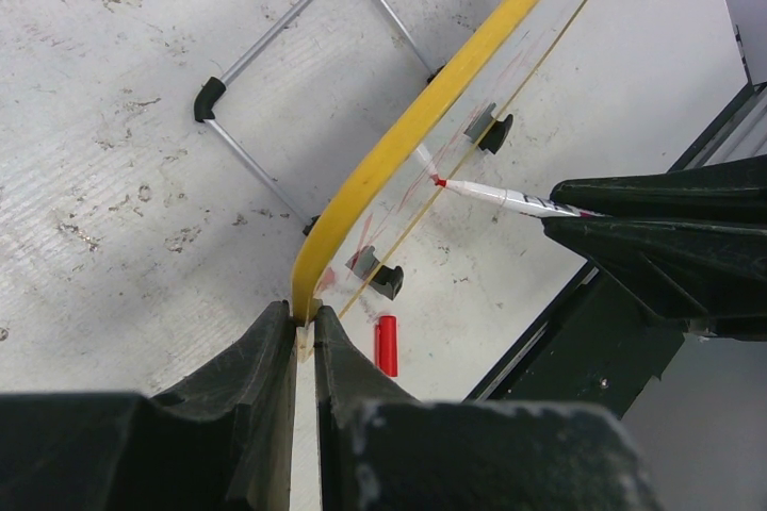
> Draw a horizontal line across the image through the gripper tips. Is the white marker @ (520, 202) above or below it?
above
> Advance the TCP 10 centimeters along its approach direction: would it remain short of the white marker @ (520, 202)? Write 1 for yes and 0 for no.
0
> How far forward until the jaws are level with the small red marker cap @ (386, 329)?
8.3 centimeters
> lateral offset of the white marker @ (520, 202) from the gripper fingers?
right 10.1 centimeters
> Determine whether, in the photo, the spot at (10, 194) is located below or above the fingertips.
above
